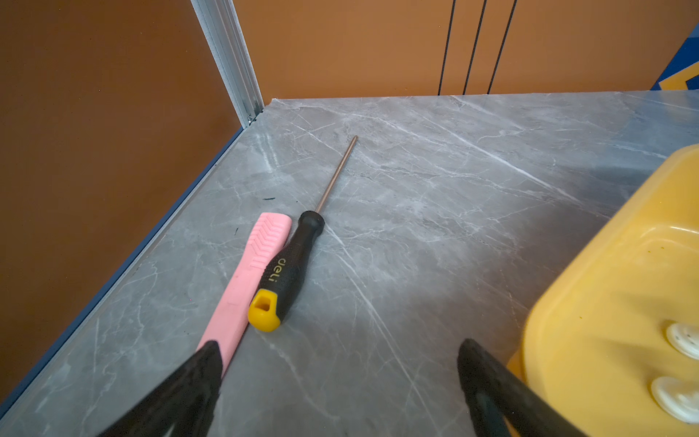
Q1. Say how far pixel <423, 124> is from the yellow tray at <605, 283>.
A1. 9.5 in.

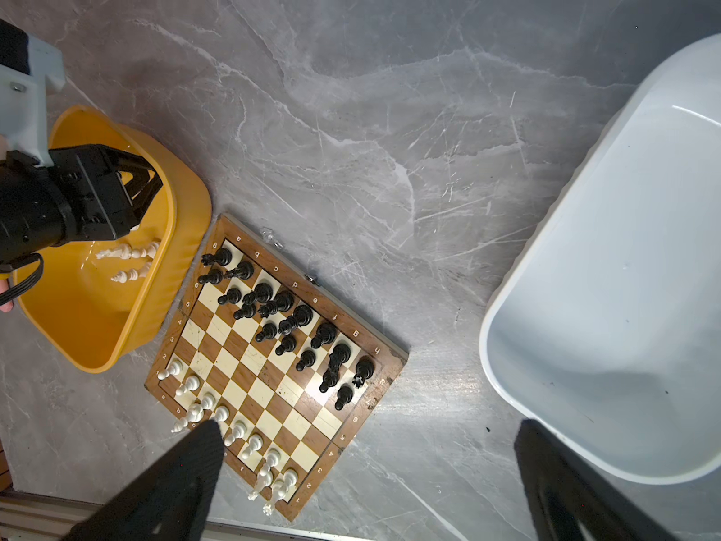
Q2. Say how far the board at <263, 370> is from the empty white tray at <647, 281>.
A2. 14.2 in.

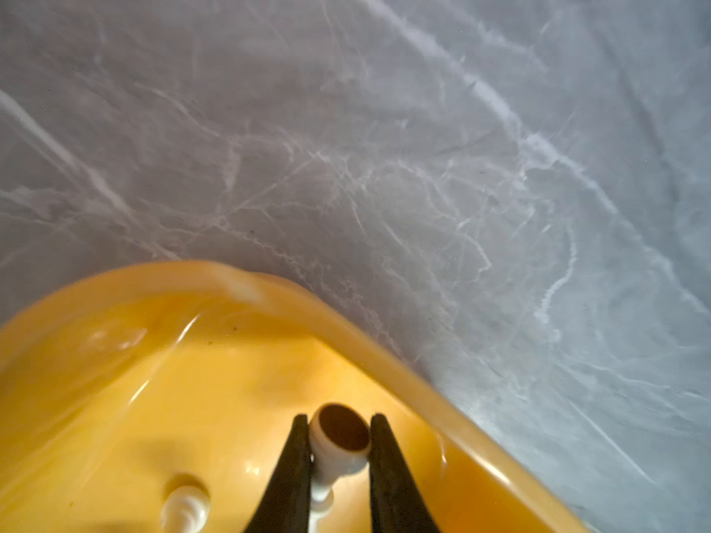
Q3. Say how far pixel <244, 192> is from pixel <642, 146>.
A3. 6.6 in.

